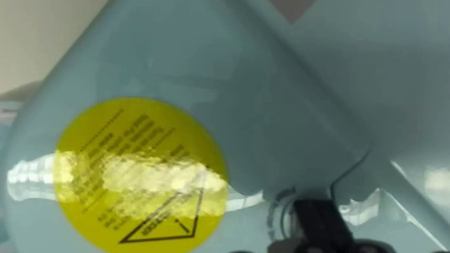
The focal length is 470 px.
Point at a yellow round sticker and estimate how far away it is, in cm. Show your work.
Position in the image: (141, 177)
Endpoints: (54, 179), (227, 179)
Size in the image = 227 - 54 = 173 px
Real size: about 6.5 cm
Distance from the camera = focal length * real size / size in the image = 470 * 6.5 / 173 = 17.7 cm
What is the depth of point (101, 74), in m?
0.159
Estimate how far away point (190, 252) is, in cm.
18.2
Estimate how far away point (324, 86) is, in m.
0.162
